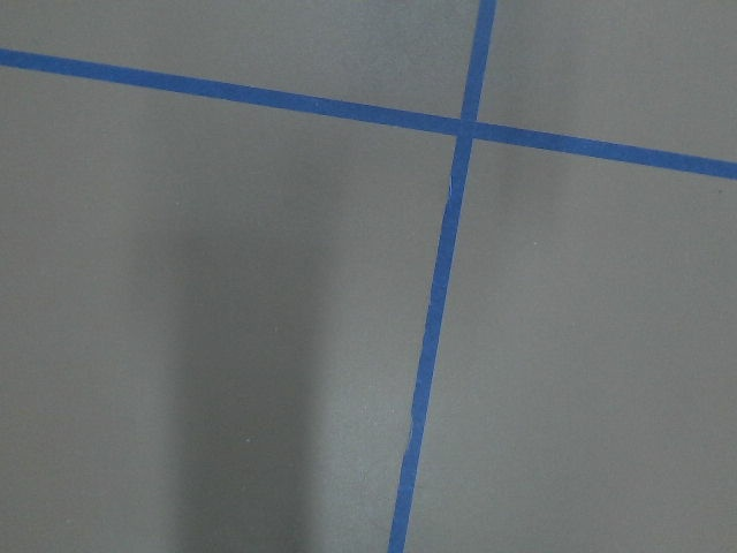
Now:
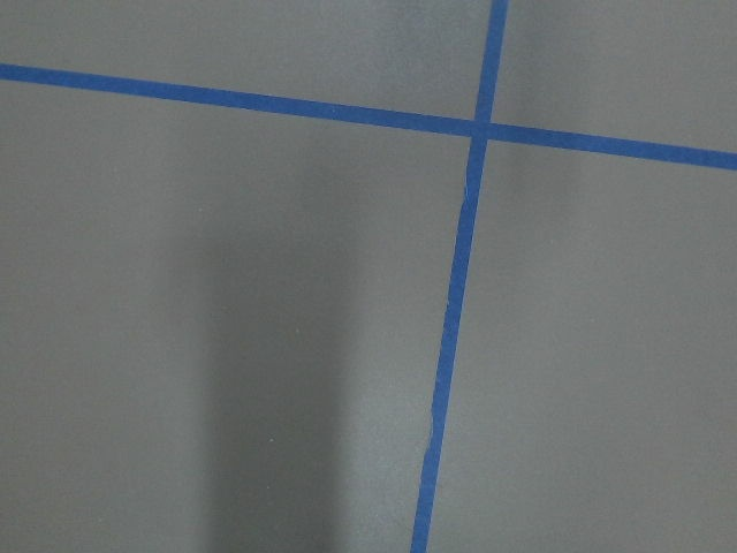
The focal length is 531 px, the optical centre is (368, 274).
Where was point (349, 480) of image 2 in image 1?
[327, 481]
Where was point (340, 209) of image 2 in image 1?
[322, 205]
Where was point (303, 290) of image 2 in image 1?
[283, 288]
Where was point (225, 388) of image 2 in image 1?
[200, 387]
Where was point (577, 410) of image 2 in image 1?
[556, 412]
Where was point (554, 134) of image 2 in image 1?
[540, 135]
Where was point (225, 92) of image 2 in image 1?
[204, 82]
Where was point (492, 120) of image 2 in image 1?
[478, 119]
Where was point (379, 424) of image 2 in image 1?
[358, 425]
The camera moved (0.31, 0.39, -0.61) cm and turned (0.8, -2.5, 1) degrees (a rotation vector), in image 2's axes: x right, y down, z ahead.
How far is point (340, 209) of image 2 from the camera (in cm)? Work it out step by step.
In image 1: (322, 205)
Lens distortion: small
Without the rotation = (322, 205) rotated by (-0.8, 2.5, -1) degrees = (344, 213)
Disparity in x = 344 - 340 = 4 px, too small to triangulate
Depth ~ 34.2 cm
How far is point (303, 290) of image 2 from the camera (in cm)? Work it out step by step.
In image 1: (283, 288)
Lens distortion: small
Without the rotation = (283, 288) rotated by (-0.8, 2.5, -1) degrees = (307, 297)
Disparity in y = 297 - 290 = 7 px, too small to triangulate
Depth ~ 34.6 cm
